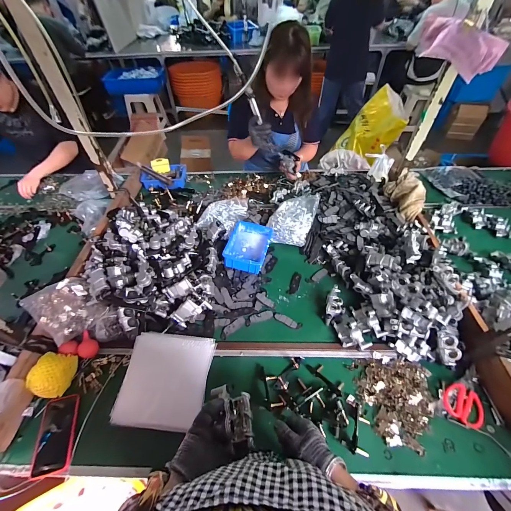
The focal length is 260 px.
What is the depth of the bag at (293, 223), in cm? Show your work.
Endpoints: (267, 221), (313, 221)
Real size ≈ 18.0 cm
Size in the image = 313 - 267 = 46 px
Depth = focal length · real size / size in the image = 260 · 18.0 / 46 = 101.7 cm
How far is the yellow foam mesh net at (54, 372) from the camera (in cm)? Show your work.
Endpoints: (26, 375), (75, 375)
Real size ≈ 12.6 cm
Size in the image = 75 - 26 = 49 px
Depth = focal length · real size / size in the image = 260 · 12.6 / 49 = 66.9 cm
